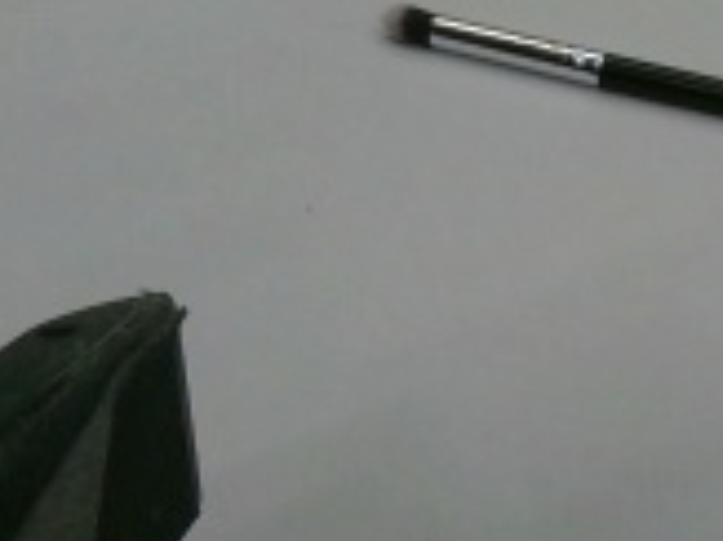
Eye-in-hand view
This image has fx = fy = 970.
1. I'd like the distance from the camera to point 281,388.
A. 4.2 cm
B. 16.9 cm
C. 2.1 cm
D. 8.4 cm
B
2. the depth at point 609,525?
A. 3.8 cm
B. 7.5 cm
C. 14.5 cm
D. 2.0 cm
C
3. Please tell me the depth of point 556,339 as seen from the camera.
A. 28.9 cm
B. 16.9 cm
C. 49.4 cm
B
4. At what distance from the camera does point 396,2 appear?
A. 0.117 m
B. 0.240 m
B
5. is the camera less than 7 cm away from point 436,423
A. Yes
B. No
B
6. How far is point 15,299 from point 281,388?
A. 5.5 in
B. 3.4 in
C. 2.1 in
C
